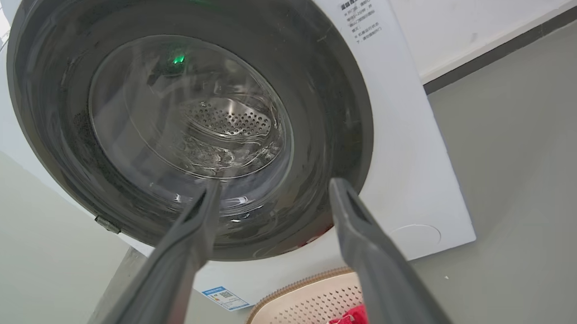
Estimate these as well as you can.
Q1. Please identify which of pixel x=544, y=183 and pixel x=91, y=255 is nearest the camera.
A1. pixel x=544, y=183

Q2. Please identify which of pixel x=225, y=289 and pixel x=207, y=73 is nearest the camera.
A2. pixel x=207, y=73

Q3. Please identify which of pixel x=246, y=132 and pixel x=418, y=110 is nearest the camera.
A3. pixel x=418, y=110

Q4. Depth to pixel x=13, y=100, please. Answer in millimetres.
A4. 354 millimeters

